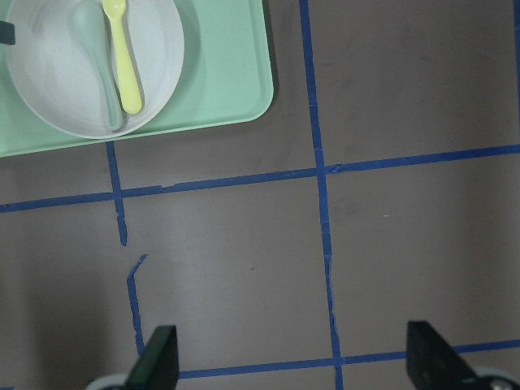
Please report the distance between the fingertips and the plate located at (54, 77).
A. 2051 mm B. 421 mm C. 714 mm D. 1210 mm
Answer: B.
